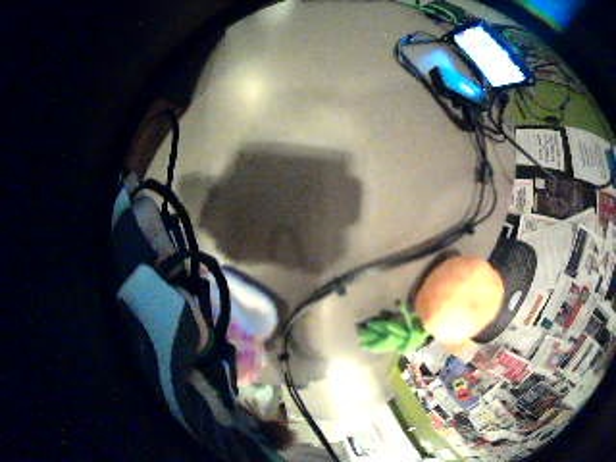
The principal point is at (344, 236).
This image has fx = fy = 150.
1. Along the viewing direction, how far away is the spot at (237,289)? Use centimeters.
Close to 9.6 cm.
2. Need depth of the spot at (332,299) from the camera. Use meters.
0.134 m.
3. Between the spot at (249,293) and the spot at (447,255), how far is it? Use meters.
Close to 0.217 m.
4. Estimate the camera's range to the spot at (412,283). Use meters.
It's about 0.155 m away.
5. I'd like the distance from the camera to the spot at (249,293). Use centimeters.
That's 10.0 cm.
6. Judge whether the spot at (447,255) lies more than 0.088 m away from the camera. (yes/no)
yes
